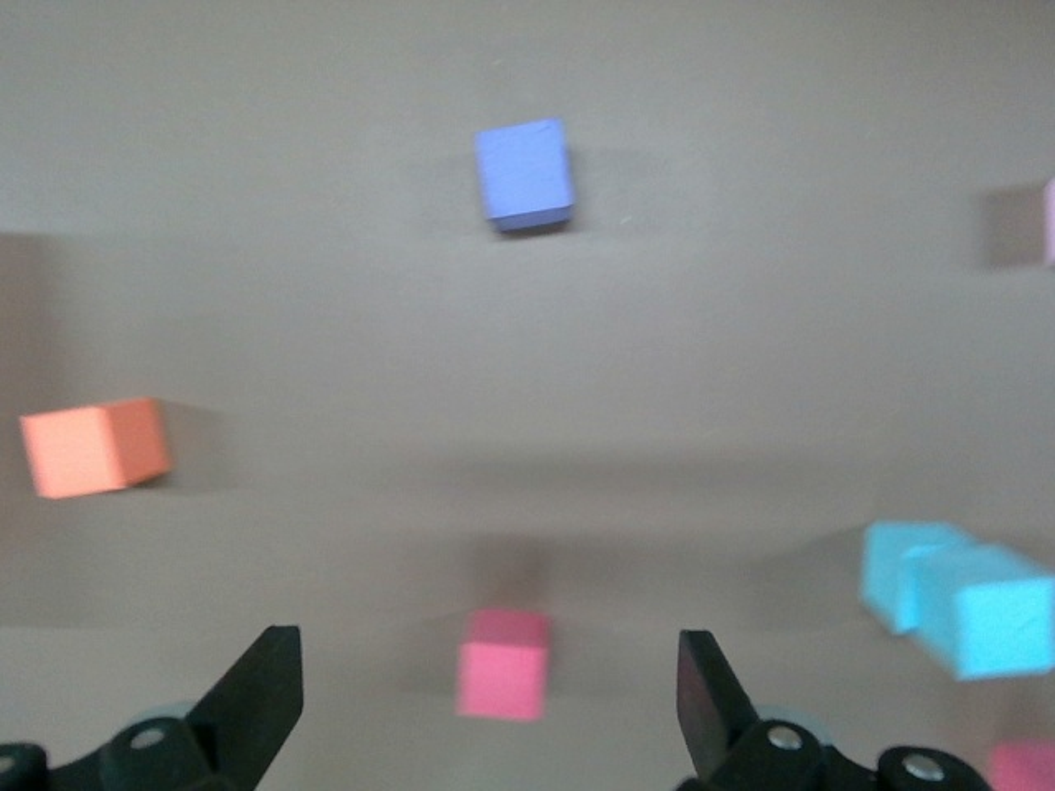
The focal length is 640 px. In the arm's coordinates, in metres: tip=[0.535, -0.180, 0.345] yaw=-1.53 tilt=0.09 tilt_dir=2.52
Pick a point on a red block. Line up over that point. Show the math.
Red block: at (501, 663)
Going straight down, the gripper lands at: (544, 411)
Error right in the picture ~ -0.031 m
Error up in the picture ~ -0.180 m
Picture right, in the arm's axes = (cos(yaw), sin(yaw)) = (cos(-1.53), sin(-1.53)) = (0.041, -0.999)
Picture up, in the arm's axes = (-sin(yaw), cos(yaw)) = (0.999, 0.041)
Move = error right * picture right + error up * picture up = -0.031 * (0.041, -0.999) + (-0.180) * (0.999, 0.041) = (-0.181, 0.024) m
Target = tip + move = (0.535, -0.180) + (-0.181, 0.024) = (0.354, -0.156) m
Length of the move = sqrt((-0.181)**2 + 0.024**2) = 0.183 m
Already lined up (within 0.02 m)? 0.183 >= 0.02, so no
